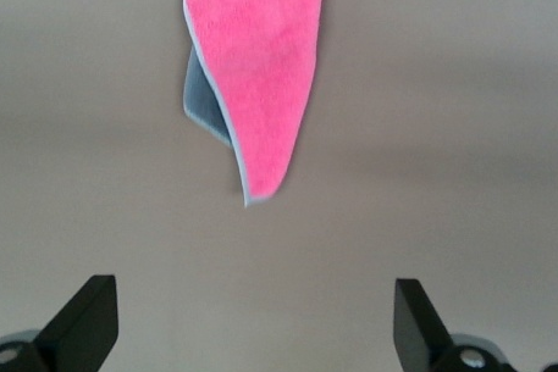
Q: lateral offset of the towel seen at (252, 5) from the end effector's fingertips. Report lengths in centimetres. Reply in plain English.

Around 2.2 cm left.

Along the approach axis, how far is the towel ahead of the jaws in centimetres? Reply in plain English.

Approximately 27.5 cm.

Figure out if the end effector must move up or down in its own image frame to point at the towel. Reply in plain English.

The answer is up.

